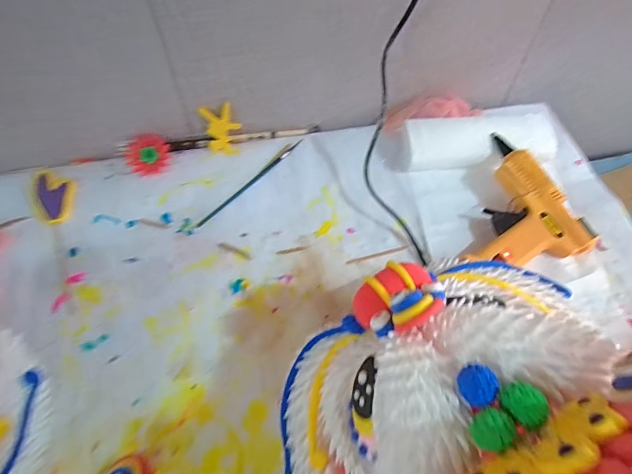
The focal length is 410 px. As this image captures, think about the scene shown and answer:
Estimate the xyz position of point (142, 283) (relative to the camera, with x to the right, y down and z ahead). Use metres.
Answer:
(-0.168, 0.045, 0.396)

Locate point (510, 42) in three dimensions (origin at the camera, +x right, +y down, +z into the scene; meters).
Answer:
(0.217, -0.218, 0.458)

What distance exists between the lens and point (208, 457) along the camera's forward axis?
0.31 meters

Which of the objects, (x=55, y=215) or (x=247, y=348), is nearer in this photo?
(x=247, y=348)

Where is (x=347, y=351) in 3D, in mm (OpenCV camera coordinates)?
(21, 78, 277)

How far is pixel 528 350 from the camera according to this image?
202mm

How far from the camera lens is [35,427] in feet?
0.95

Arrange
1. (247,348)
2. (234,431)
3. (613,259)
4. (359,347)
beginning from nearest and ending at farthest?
(359,347) → (234,431) → (247,348) → (613,259)

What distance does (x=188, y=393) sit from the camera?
339mm

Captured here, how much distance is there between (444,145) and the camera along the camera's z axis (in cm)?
44.5

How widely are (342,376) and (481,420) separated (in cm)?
10.4

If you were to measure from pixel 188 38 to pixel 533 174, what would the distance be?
36.0 centimetres

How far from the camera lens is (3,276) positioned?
1.302ft

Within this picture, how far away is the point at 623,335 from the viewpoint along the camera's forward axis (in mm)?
356

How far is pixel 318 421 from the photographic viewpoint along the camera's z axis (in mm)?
269

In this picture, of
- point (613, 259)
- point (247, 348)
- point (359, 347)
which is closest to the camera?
point (359, 347)

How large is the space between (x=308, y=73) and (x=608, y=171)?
55.0 centimetres

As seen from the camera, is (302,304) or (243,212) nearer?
(302,304)

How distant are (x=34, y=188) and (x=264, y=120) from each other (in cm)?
26.2

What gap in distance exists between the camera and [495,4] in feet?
1.38

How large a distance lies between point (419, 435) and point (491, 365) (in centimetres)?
5.0

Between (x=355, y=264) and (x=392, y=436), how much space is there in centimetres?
22.1

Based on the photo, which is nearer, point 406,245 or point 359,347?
point 359,347
